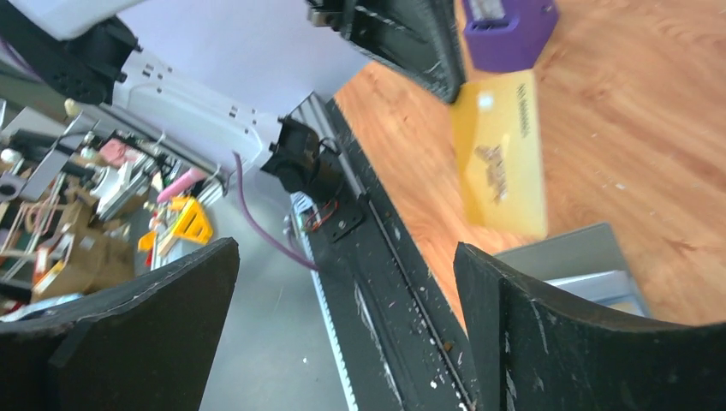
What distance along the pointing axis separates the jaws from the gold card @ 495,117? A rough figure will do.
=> The approach depth from the fingertips to the gold card @ 495,117 is about 0.07 meters.
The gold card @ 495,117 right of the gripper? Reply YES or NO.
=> YES
